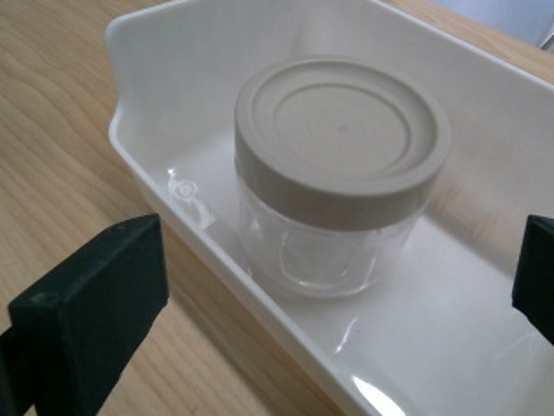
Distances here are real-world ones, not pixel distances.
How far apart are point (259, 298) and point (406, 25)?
0.509 feet

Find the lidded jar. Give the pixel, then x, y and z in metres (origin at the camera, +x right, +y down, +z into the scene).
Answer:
[338, 173], at (0.020, -0.011, 0.125)

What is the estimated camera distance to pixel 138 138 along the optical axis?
20.7 centimetres

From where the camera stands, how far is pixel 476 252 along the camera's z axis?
203mm

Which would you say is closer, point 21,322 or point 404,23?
point 21,322

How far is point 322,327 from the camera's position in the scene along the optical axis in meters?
0.177

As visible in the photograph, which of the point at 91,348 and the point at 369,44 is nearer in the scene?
the point at 91,348

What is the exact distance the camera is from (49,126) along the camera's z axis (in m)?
0.261

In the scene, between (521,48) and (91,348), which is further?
(521,48)

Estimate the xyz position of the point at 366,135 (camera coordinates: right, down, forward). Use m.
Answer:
(0.033, -0.027, 0.139)

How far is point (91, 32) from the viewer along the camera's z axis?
33.8 cm

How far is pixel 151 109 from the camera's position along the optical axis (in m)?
0.204

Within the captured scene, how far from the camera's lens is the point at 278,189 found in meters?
0.123

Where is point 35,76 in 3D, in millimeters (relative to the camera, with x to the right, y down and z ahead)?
(-179, -99, 296)

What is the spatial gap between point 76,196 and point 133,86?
0.078 meters

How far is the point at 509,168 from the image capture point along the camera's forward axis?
0.179 meters

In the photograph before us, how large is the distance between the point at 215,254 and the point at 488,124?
14.3cm

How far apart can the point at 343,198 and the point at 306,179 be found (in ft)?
0.042

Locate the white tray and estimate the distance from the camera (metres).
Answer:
(198, 51), 0.204 metres
